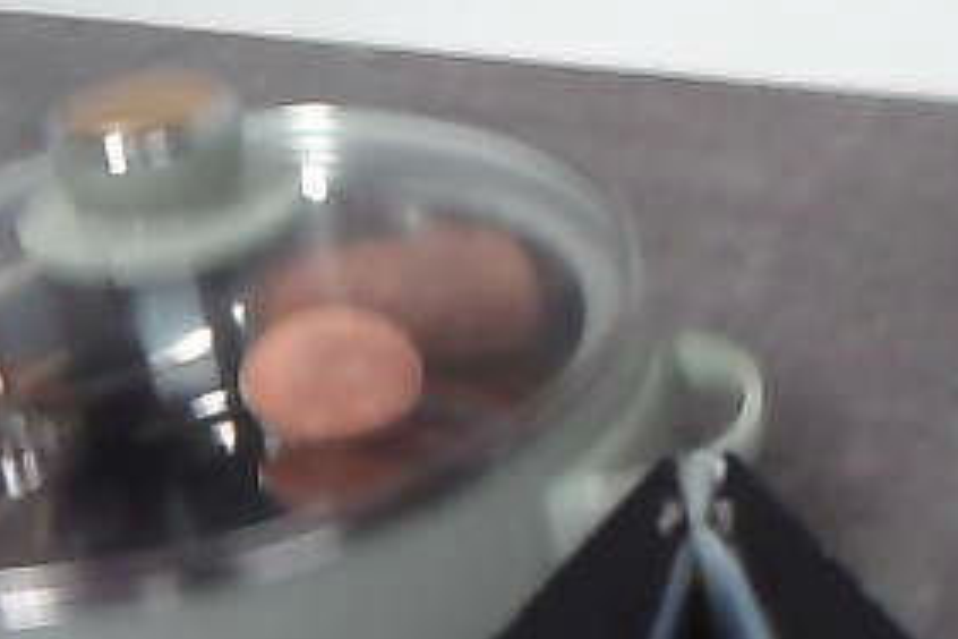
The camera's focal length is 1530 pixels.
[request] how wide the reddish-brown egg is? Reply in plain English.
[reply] Roughly 5.8 cm.
